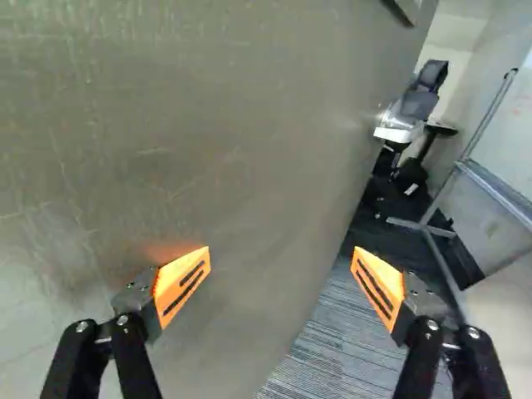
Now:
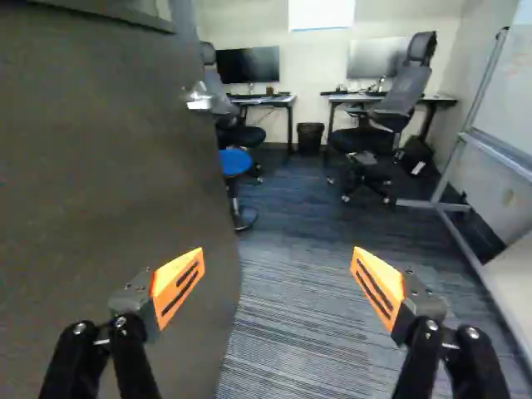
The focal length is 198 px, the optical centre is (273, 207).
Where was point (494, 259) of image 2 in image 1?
[471, 286]
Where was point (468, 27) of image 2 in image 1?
[478, 62]
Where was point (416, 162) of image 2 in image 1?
[410, 183]
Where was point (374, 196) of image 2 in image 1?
[366, 210]
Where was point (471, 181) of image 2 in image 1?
[460, 210]
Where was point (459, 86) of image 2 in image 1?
[461, 118]
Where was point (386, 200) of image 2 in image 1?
[378, 216]
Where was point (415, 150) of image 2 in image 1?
[410, 172]
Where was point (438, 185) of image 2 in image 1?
[428, 209]
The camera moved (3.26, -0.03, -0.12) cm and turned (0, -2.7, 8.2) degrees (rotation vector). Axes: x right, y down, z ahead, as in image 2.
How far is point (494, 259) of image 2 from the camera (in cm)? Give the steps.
Same point in image 1: (471, 286)
Lens distortion: too large to triangulate
Depth by eye: about 110.6 cm
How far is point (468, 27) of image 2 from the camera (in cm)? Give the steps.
Same point in image 1: (478, 62)
Lens distortion: too large to triangulate
Depth by eye: about 178.8 cm
